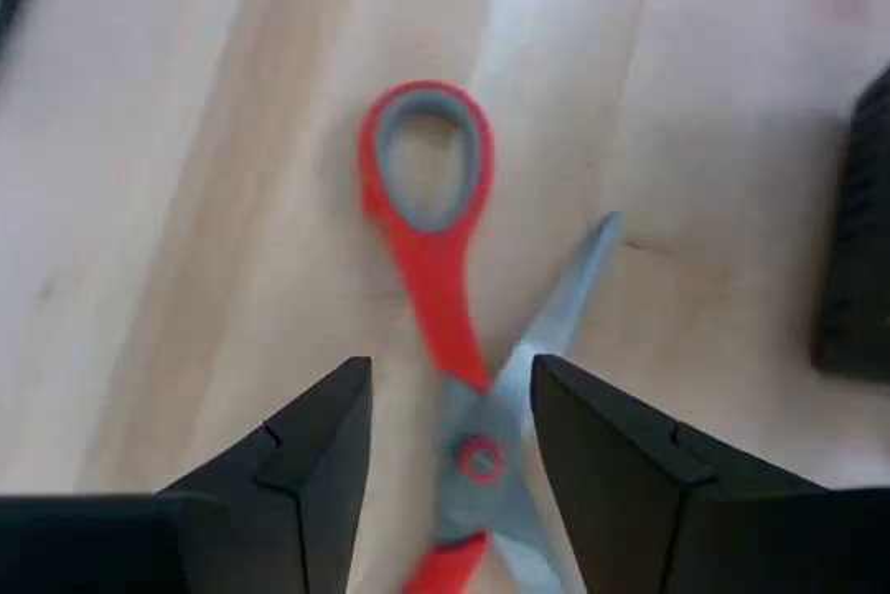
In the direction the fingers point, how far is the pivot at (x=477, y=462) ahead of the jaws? around 19 mm
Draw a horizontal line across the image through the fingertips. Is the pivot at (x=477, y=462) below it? yes
